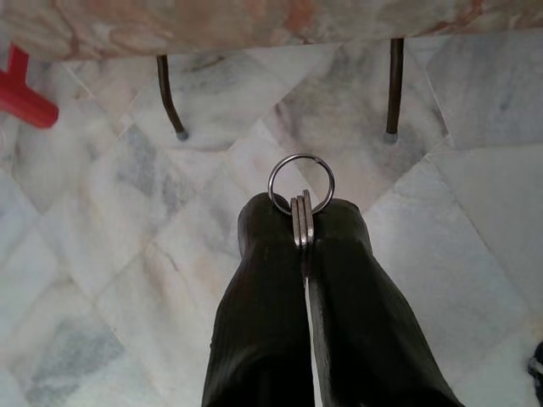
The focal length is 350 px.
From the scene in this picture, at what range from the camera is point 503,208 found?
2.109ft

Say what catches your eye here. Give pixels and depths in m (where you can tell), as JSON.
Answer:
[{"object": "keys", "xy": [301, 191]}, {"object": "floor", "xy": [128, 220], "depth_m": 0.820}]

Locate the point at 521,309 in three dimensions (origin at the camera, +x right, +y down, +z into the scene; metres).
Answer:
(0.435, 0.186, 0.600)

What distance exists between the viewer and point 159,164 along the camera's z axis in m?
0.832

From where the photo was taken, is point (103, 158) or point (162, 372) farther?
point (103, 158)

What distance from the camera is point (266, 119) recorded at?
79.5 cm

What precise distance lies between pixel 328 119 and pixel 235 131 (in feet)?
0.714

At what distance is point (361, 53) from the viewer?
30.57 inches

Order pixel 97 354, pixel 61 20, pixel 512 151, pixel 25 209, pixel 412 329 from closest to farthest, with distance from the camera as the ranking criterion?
pixel 412 329, pixel 61 20, pixel 512 151, pixel 97 354, pixel 25 209

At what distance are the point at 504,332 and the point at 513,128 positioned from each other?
389 millimetres

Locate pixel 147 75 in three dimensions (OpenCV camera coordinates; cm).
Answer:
(-33.4, -33.6, 89.8)

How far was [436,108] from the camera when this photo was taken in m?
0.713

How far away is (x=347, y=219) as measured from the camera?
0.272 feet

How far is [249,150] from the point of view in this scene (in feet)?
2.578

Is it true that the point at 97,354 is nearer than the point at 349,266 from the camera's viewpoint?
No

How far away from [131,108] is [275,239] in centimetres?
92.6

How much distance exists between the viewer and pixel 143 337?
753 mm

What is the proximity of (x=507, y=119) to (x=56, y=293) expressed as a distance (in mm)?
1079
